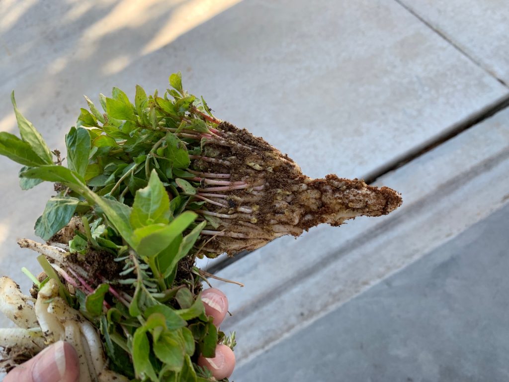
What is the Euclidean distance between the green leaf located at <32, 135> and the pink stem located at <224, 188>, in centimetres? 12.8 cm
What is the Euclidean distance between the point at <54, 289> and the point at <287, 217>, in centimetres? 15.1 cm
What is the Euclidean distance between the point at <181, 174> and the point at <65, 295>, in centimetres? 10.2 cm
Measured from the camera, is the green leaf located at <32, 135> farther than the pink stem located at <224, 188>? No
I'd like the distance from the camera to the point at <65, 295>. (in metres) The camera is 0.401 m from the point at <65, 295>.
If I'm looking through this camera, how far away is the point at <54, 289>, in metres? About 0.396 m from the camera.
